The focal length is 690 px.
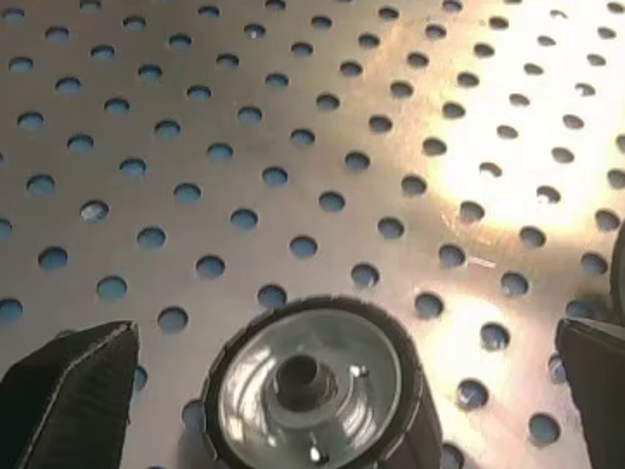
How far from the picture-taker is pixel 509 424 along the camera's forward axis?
133 millimetres

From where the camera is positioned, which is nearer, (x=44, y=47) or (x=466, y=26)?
(x=44, y=47)

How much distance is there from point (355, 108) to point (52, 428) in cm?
13.0

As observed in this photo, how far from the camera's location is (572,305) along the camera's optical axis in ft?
0.499

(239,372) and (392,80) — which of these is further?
(392,80)

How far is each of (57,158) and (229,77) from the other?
0.165 ft

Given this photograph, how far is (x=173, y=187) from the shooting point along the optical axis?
0.519 feet

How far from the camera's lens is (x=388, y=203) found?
0.163 meters

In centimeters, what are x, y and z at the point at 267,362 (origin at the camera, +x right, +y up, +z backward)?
(-0.7, -2.1, -11.2)

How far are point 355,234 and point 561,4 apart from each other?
0.117m

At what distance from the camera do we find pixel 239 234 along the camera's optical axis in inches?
6.01

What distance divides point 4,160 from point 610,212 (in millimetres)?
146

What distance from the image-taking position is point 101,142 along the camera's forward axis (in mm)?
164

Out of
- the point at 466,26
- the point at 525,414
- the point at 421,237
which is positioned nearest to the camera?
the point at 525,414

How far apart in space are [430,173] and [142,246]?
0.235ft

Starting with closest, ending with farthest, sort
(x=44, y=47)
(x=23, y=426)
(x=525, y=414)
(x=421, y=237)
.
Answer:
(x=23, y=426) → (x=525, y=414) → (x=421, y=237) → (x=44, y=47)

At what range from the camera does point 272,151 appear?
168mm

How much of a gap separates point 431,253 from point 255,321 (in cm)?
5.3

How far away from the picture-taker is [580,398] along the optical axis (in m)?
0.100

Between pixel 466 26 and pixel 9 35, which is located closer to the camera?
pixel 9 35

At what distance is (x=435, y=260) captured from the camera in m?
0.155

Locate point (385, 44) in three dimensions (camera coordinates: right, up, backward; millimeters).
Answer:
(20, 54, -198)

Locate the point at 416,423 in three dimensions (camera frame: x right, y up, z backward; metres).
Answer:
(0.016, -0.029, -0.103)
